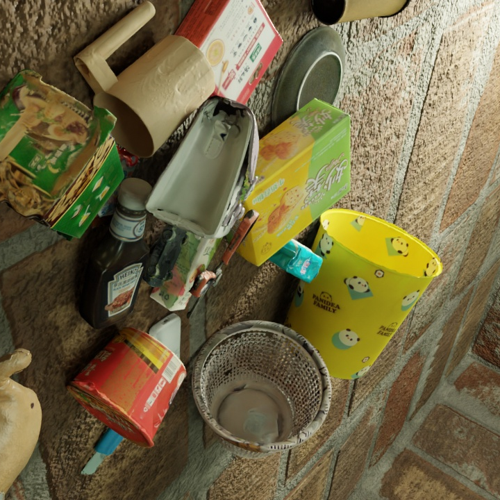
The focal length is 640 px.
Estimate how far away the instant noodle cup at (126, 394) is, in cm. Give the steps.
Edges: (71, 381), (153, 445)
Actual size ~ 13.8 cm
Apparent size = sqrt((153 - 71)**2 + (445 - 381)**2) = 104 px
Depth = focal length * actual size / apparent size = 640 * 13.8 / 104 = 84.9 cm
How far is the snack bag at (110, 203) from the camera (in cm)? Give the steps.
Edges: (121, 147), (101, 218)
Actual size ~ 8.3 cm
Apparent size = sqrt((121 - 101)**2 + (218 - 147)**2) = 74 px
Depth = focal length * actual size / apparent size = 640 * 8.3 / 74 = 71.8 cm
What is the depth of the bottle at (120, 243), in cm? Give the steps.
Edges: (139, 178), (98, 328)
Actual size ~ 18.2 cm
Apparent size = sqrt((139 - 98)**2 + (328 - 178)**2) = 156 px
Depth = focal length * actual size / apparent size = 640 * 18.2 / 156 = 74.7 cm
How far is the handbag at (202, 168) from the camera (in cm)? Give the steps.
Edges: (247, 106), (176, 226)
Actual size ~ 16.0 cm
Apparent size = sqrt((247 - 176)**2 + (226 - 106)**2) = 139 px
Depth = focal length * actual size / apparent size = 640 * 16.0 / 139 = 73.7 cm
